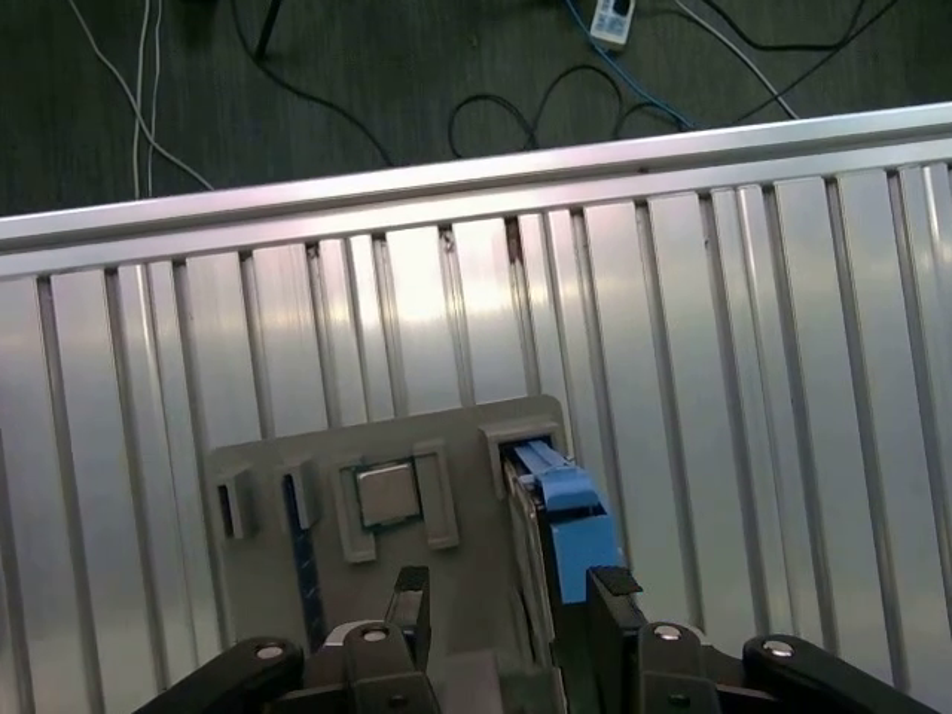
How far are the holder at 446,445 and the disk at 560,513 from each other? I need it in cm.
15.3 cm

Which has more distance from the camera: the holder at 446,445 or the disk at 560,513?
the holder

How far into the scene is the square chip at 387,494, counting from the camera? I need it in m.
0.332 m

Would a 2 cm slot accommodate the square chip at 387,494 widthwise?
no

